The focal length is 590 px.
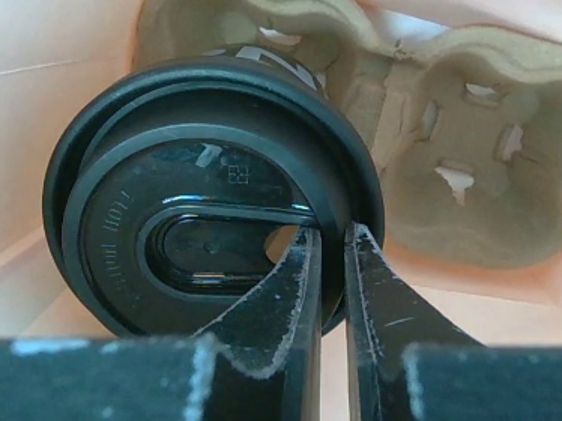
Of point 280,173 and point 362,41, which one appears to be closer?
point 280,173

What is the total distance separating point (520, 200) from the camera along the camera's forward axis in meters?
0.282

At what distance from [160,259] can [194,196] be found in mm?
21

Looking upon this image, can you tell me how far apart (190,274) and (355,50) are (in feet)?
0.377

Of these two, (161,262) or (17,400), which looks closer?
(17,400)

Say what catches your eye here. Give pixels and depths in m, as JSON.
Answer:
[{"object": "cardboard tray", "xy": [513, 151], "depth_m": 0.289}, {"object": "coffee cup", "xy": [182, 196], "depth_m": 0.140}]

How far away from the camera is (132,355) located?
3.6 cm

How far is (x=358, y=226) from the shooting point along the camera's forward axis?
140mm

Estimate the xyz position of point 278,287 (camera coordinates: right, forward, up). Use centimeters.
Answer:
(0.0, 10.2, -1.3)

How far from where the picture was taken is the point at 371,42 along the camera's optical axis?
0.710ft

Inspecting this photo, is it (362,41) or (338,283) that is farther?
(362,41)

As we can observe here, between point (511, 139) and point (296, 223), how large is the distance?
191 mm

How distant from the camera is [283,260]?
0.117 meters

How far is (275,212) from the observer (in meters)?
0.138

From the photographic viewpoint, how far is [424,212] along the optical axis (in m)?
0.291

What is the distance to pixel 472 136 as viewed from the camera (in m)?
0.290

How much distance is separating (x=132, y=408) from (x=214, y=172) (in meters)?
0.105

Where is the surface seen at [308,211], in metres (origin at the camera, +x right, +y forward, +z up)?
(0.007, 0.138, 0.000)
